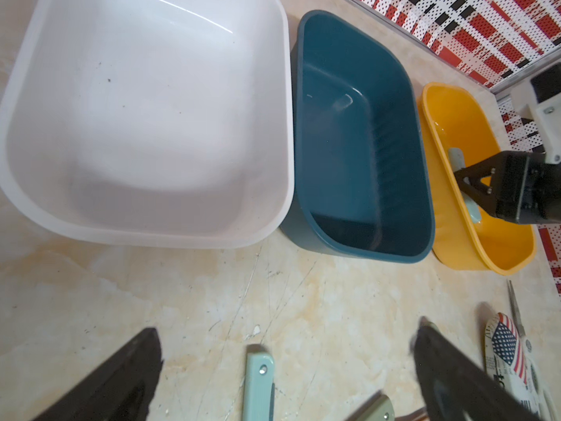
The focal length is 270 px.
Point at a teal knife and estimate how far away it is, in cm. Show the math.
Pixel: (258, 387)
Opposite edges: (243, 386), (275, 388)
Span in pixels = sqrt((275 - 243)^2 + (388 - 386)^2) = 32 px
Physical span ≈ 2.4 cm
Depth = focal length * physical span / span in pixels = 270 * 2.4 / 32 = 20.2 cm
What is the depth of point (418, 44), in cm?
59.7
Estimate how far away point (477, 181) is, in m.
0.302
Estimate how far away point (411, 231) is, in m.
0.280
